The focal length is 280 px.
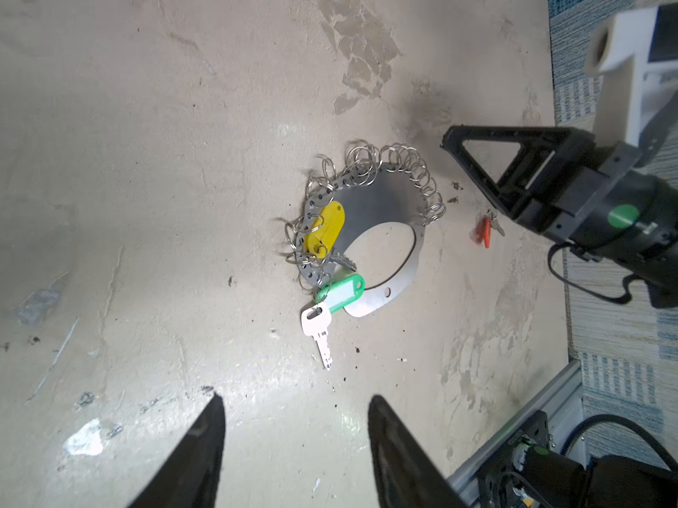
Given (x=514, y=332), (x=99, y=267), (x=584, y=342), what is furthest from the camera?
(x=584, y=342)

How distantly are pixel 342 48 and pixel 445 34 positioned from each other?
17.9 centimetres

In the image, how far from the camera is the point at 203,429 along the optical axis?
73 millimetres

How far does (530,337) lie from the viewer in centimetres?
50.3

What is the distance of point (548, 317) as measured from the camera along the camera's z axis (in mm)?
558

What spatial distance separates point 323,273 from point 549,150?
185 millimetres

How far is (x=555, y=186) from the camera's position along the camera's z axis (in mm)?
231

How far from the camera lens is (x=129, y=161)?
0.474 feet

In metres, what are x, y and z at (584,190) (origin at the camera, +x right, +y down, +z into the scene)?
(0.157, -0.039, 0.213)

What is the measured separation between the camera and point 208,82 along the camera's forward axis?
173 millimetres

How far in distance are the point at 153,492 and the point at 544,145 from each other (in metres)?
0.28

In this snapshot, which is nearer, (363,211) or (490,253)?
(363,211)

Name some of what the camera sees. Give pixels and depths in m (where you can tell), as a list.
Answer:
- yellow tag (326,229): 0.233 m
- red key (488,235): 0.399 m
- keyring (383,204)
- table (126,176): 0.144 m
- green tag (340,293): 0.237 m

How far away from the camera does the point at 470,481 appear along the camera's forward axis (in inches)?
15.00

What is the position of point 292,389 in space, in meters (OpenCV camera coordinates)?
(-0.037, 0.096, 0.216)

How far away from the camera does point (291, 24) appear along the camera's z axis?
0.21m

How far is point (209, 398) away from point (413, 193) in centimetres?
25.6

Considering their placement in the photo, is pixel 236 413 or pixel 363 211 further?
pixel 363 211
